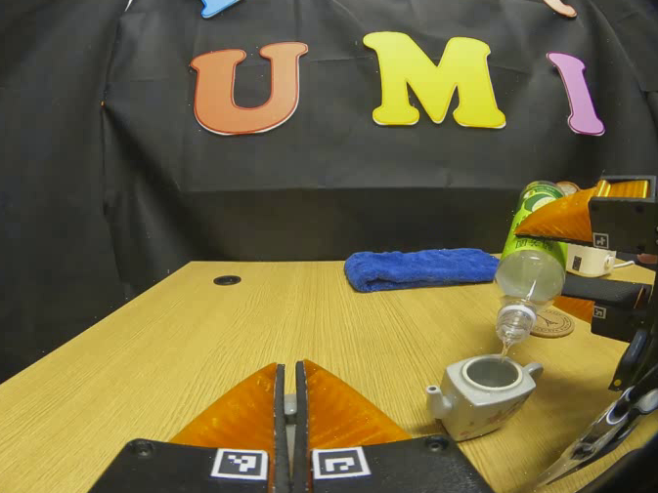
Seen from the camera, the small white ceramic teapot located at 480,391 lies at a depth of 15.8 cm.
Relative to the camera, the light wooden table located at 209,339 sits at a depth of 33.6 cm.
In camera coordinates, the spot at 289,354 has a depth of 31.3 cm.
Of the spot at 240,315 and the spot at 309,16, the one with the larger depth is the spot at 309,16.
